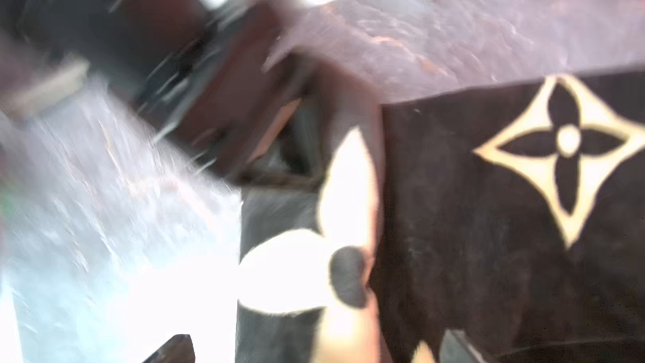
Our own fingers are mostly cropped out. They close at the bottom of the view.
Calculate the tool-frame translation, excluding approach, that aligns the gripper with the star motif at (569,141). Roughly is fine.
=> Move 9 inches right and 1 inch up.
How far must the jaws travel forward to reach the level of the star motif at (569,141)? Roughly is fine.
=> 7 inches.
